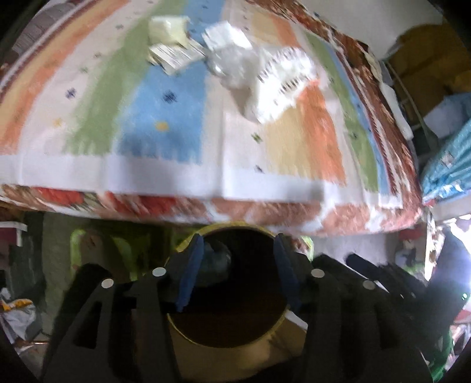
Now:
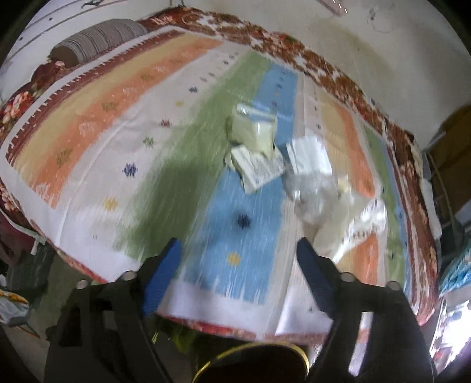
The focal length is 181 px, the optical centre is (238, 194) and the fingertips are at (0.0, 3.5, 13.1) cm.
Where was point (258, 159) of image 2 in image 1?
[175, 50]
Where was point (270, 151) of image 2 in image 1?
[185, 41]
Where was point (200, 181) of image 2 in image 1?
[127, 79]
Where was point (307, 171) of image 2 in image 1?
[221, 45]
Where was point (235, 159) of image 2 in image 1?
[154, 54]
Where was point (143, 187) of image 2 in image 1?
[82, 100]
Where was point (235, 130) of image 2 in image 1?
[152, 35]
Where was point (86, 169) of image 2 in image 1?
[37, 110]
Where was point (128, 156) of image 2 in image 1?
[67, 85]
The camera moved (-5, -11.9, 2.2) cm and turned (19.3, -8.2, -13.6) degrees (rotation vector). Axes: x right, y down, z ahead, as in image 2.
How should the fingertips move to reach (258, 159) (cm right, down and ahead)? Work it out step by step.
In image 1: (175, 50)
Lens distortion: too large to triangulate
Estimated depth: about 28.6 cm
Right of the camera = (x - centre x) * depth / focal length = (258 - 238) * 28.6 / 181 = 3.2 cm
Down from the camera = (y - centre y) * depth / focal length = (159 - 194) * 28.6 / 181 = -5.5 cm
From the fingertips = (right, down, depth) - fingertips = (3.2, -5.5, 28.6) - (0.0, 3.5, 13.1) = (3.2, -9.0, 15.5) cm
Between the fingers? no
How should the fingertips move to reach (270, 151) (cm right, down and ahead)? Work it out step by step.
In image 1: (185, 41)
Lens distortion: too large to triangulate
Estimated depth: about 28.3 cm
Right of the camera: about 5.1 cm
Down from the camera: about -6.9 cm
From the fingertips = (right, down, depth) - fingertips = (5.1, -6.9, 28.3) - (0.0, 3.5, 13.1) = (5.1, -10.4, 15.2) cm
Between the fingers? no
